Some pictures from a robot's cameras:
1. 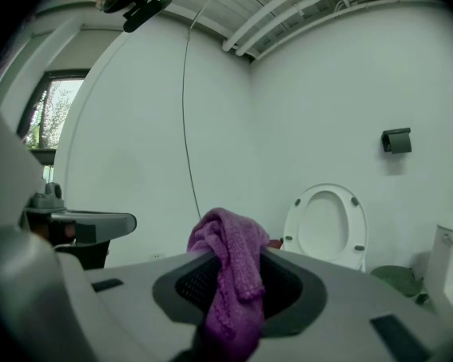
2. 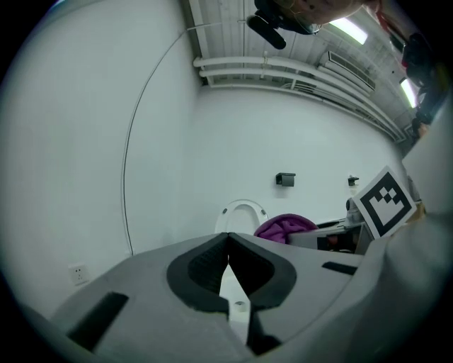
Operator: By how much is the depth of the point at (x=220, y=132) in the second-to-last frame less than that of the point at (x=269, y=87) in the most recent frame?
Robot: 30 cm
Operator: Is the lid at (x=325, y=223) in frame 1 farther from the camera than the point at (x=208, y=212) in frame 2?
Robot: No
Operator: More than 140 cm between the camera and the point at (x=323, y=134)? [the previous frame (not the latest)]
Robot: No
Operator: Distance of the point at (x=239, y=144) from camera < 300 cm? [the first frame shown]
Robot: Yes
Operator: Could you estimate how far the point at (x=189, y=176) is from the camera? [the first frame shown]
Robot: About 78 cm
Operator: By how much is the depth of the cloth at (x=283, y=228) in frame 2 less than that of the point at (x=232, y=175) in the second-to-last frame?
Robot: 81 cm
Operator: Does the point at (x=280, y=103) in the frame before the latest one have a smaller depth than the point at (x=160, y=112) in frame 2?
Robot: No
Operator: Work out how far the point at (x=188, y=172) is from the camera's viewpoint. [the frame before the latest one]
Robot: About 78 cm
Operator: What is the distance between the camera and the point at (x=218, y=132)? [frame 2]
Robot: About 119 cm
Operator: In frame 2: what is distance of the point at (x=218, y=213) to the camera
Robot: About 102 cm
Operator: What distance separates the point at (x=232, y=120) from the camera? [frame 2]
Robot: About 121 cm
